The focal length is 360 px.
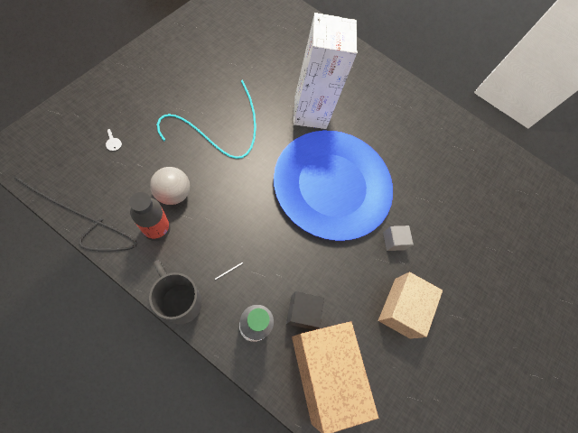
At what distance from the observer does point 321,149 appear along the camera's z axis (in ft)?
2.391

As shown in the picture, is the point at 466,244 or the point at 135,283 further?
the point at 466,244

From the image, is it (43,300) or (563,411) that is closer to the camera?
(563,411)

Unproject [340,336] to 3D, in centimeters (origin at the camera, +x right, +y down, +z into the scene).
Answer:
(7.5, 17.7, 52.1)

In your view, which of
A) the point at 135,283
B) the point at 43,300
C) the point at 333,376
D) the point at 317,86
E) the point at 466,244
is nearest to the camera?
the point at 333,376

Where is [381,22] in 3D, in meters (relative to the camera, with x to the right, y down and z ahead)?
(0.470, -0.989, 1.804)

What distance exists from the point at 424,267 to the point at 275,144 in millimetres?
377

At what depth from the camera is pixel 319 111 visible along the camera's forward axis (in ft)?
2.313

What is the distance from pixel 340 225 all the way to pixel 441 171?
0.883ft

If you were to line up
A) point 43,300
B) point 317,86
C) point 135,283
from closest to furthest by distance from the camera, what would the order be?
point 135,283, point 317,86, point 43,300

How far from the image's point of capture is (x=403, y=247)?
0.661 meters

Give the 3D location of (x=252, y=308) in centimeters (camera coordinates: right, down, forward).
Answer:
(-5.3, 13.2, 51.1)

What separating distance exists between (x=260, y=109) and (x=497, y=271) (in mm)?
577

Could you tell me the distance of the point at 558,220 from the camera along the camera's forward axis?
2.487ft

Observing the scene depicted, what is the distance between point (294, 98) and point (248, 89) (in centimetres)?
10.1

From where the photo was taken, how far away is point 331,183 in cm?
70.8

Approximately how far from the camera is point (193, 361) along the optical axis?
112.0 centimetres

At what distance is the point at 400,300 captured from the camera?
582 mm

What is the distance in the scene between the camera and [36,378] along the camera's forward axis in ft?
3.426

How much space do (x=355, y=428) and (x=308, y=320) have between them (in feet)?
0.606

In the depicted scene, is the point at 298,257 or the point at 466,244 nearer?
the point at 298,257

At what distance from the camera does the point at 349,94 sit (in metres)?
0.803

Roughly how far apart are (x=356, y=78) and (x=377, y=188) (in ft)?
0.935
